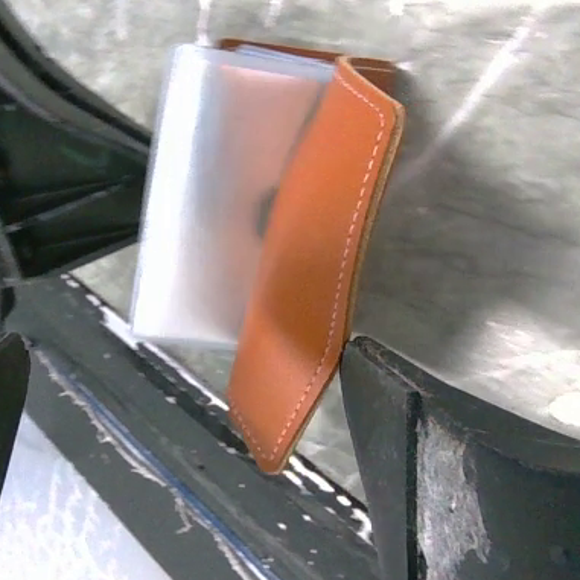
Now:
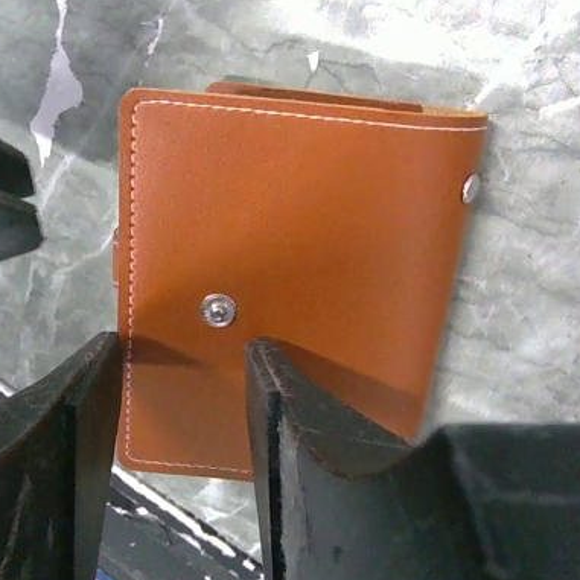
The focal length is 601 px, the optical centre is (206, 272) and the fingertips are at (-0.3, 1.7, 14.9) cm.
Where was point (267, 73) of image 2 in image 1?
[357, 24]
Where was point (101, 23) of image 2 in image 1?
[233, 9]
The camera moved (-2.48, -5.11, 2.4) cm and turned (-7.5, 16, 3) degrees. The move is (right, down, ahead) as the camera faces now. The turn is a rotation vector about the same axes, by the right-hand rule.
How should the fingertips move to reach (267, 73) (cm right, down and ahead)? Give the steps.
In image 1: (357, 24)
Lens distortion: small
With the camera's turn undone = (357, 24) rotated by (7.5, -16, -3) degrees = (174, -69)
Disparity in y = -69 - 73 = -142 px
Pixels from centre = -69 - 272 = -341 px
Depth = (focal length × move down - pixels from centre × move ahead) / disparity = (601 × (-5.11) - (-341) × 2.4) / (-142) = (-3071.11 - (-818.4)) / (-142) = -2252.71 / (-142) = 15.9 cm
Right of the camera = (x - centre x) × depth / focal length = (267 - 206) × 15.9 / 601 = 1.6 cm
Down from the camera = (y - centre y) × depth / focal length = (73 - 272) × 15.9 / 601 = -5.3 cm
From the fingertips = (right, down, depth) - fingertips = (1.6, -5.3, 15.9) - (-0.3, 1.7, 14.9) = (1.9, -7.0, 1.0) cm
Between the fingers? no
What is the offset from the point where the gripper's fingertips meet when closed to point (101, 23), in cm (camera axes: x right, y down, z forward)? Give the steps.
In image 1: (233, 9)
Lens distortion: small
With the camera's turn undone = (233, 9) rotated by (7.5, -16, -3) degrees = (40, -98)
Disparity in y = -98 - 23 = -121 px
Pixels from centre = -98 - 272 = -370 px
Depth = (focal length × move down - pixels from centre × move ahead) / disparity = (601 × (-5.11) - (-370) × 2.4) / (-121) = (-3071.11 - (-888)) / (-121) = -2183.11 / (-121) = 18.0 cm
Right of the camera = (x - centre x) × depth / focal length = (101 - 206) × 18.0 / 601 = -3.1 cm
Down from the camera = (y - centre y) × depth / focal length = (23 - 272) × 18.0 / 601 = -7.5 cm
From the fingertips = (right, down, depth) - fingertips = (-3.1, -7.5, 18.0) - (-0.3, 1.7, 14.9) = (-2.8, -9.2, 3.1) cm
Between the fingers? no
